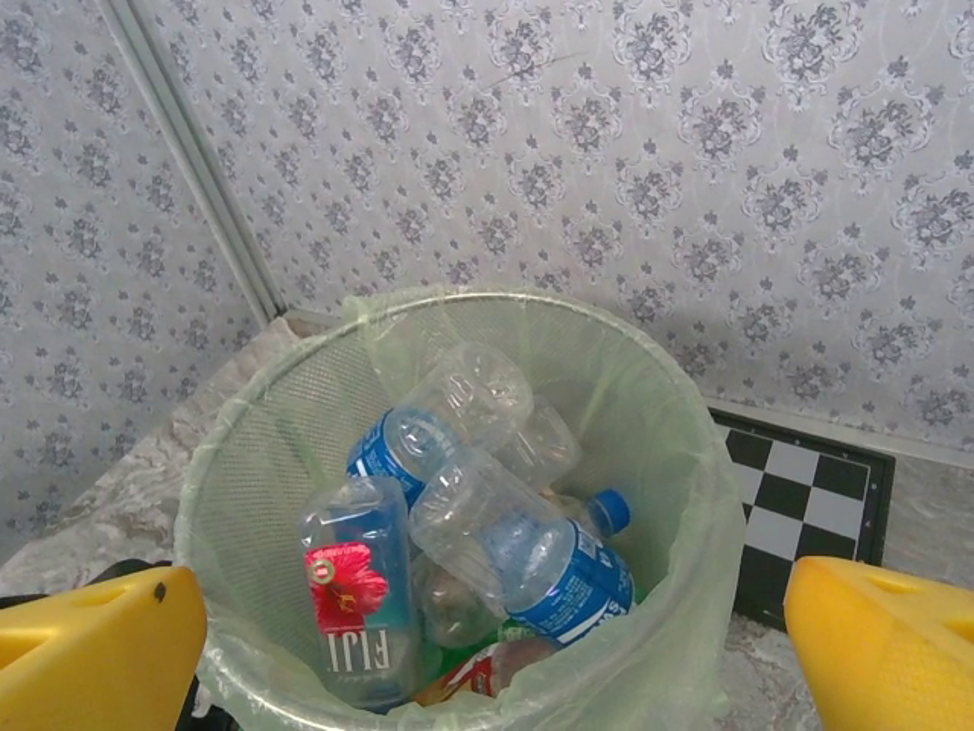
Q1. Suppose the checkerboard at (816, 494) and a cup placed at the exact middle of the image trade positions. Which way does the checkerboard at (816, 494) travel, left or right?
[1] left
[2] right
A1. [1]

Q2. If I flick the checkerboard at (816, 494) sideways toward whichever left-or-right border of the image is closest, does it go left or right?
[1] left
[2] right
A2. [2]

